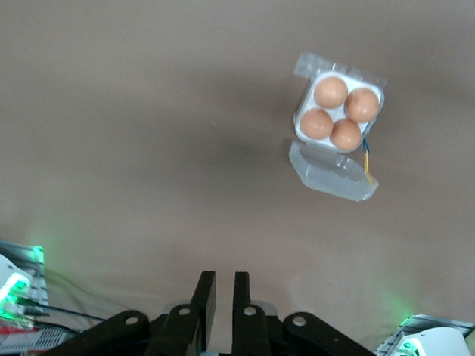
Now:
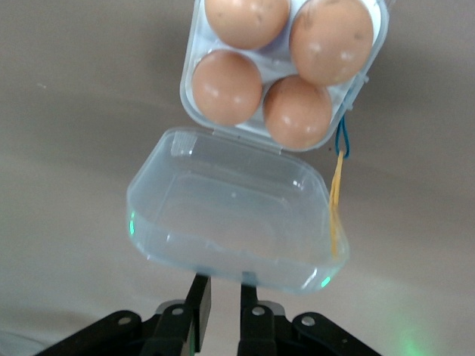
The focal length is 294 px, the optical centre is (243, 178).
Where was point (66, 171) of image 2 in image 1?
[207, 170]
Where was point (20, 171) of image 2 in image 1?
[179, 171]
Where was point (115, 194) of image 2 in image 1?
[231, 184]
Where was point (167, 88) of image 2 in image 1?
[277, 124]
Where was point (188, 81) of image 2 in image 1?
[299, 121]
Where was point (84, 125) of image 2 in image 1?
[227, 143]
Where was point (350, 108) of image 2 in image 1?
[368, 132]
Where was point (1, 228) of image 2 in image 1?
[149, 210]
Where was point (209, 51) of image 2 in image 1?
[310, 109]
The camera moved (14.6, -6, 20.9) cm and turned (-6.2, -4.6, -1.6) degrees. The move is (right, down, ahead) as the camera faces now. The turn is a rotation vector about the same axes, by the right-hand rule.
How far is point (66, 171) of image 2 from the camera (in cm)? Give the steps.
Same point in image 1: (207, 170)
Lens distortion: small
Corrected for the turn = (207, 170) rotated by (6.2, 4.6, 1.6) degrees = (231, 137)
Parallax in x = 231 - 66 = 165 px
Pixels from centre = 231 - 243 = -12 px
Depth = (focal length * move right - pixels from centre * move ahead) / parallax = (294 * 14.6 - (-12) * 20.9) / 165 = (4292.4 - (-250.8)) / 165 = 4543.2 / 165 = 27.5 cm
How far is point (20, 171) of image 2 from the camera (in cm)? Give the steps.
Same point in image 1: (179, 171)
Lens distortion: small
Corrected for the turn = (179, 171) rotated by (6.2, 4.6, 1.6) degrees = (204, 138)
Parallax in x = 204 - 20 = 184 px
Pixels from centre = 204 - 243 = -39 px
Depth = (focal length * move right - pixels from centre * move ahead) / parallax = (294 * 14.6 - (-39) * 20.9) / 184 = (4292.4 - (-815.1)) / 184 = 5107.5 / 184 = 27.8 cm
